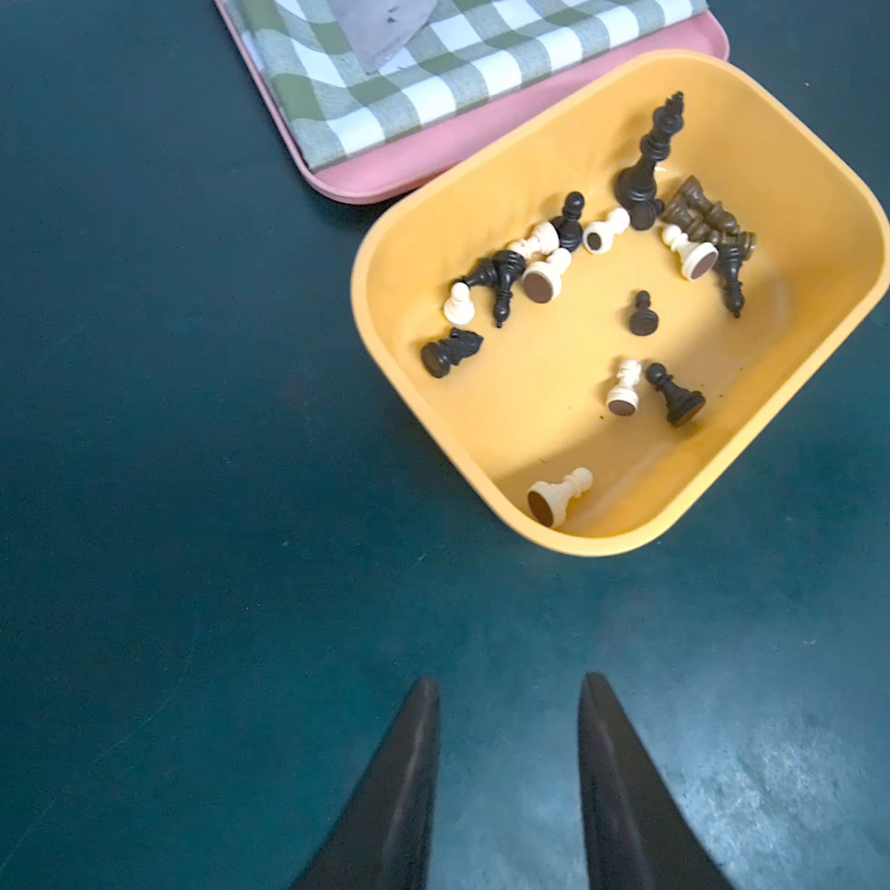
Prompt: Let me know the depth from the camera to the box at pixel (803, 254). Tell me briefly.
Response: I'd say 10.9 inches.

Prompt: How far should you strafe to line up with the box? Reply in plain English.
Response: 6.5 inches to the right to line up with the box.

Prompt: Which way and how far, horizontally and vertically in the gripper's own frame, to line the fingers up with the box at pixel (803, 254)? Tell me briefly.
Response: It's 6.5 inches to the right and 1.8 inches up.

